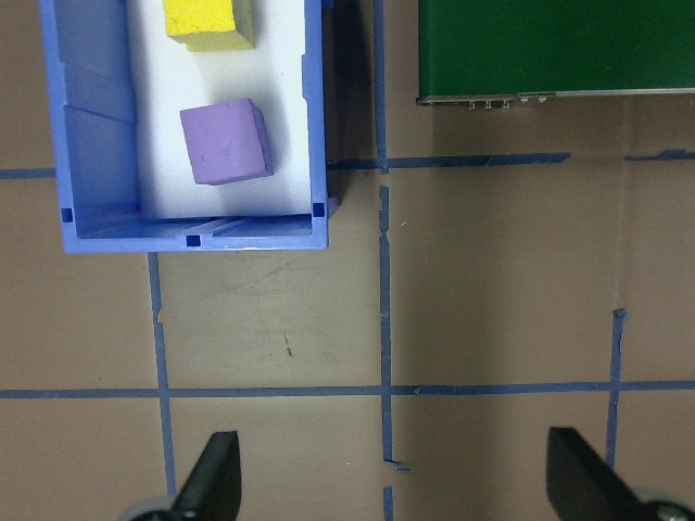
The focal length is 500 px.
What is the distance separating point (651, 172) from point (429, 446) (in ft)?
1.187

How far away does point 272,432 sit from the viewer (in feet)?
1.820

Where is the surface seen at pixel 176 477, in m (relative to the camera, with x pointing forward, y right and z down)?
(0.569, -0.199, 0.245)

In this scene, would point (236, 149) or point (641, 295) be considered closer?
point (236, 149)

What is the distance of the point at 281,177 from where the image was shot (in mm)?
477

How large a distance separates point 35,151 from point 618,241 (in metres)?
0.600

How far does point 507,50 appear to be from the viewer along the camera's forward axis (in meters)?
0.413

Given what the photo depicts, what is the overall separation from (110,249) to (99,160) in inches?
3.37

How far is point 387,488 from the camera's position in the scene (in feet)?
1.836

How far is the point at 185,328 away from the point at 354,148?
0.262 m

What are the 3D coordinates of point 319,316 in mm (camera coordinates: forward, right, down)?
(531, -34, 58)

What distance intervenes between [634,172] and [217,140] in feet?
1.300

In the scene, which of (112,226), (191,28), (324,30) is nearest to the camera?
(191,28)

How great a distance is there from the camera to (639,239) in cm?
50.3

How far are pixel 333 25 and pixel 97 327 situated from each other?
0.399 metres

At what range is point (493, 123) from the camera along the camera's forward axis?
1.610ft

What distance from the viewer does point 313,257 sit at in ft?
1.708

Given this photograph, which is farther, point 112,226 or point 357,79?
point 357,79

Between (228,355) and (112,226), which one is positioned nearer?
(112,226)

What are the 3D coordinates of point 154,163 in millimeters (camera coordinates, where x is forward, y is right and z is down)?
(478, -187, -93)

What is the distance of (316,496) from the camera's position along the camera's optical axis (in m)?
0.565

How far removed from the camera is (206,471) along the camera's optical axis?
0.119 meters

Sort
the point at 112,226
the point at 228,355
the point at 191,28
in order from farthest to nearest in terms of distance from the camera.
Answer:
the point at 228,355, the point at 112,226, the point at 191,28
